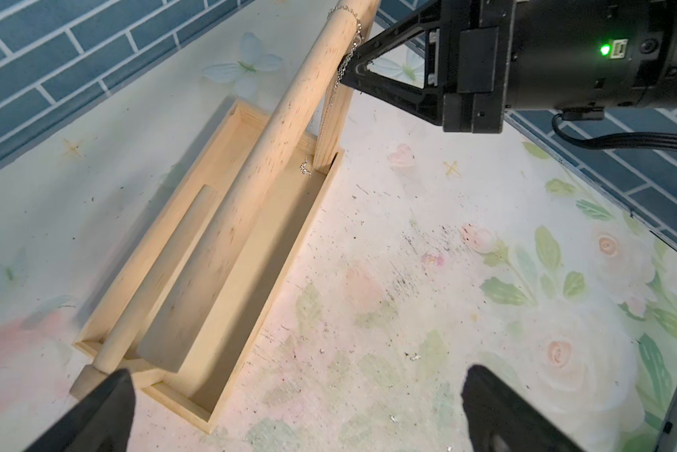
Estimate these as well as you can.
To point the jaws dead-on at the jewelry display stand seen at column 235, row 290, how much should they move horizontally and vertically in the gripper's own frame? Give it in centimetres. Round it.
You'd move 7 centimetres to the left and 18 centimetres down.
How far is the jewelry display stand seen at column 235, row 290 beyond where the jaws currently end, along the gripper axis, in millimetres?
The jewelry display stand seen at column 235, row 290: 217 millimetres.
